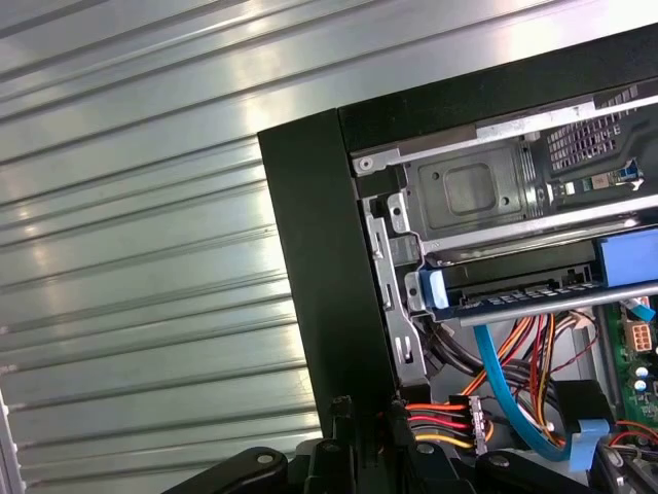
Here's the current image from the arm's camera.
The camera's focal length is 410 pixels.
Operator: For this image, is the camera closer to the point at (591, 76) or not, when compared with the disk at (514, 281)? Answer yes or no.
Robot: Yes
Operator: how far away is the point at (198, 265) from the camera in this shot
Robot: 374 millimeters
Operator: Which one is farther, camera-wise: the point at (594, 282) or the point at (249, 469)?
Robot: The point at (594, 282)
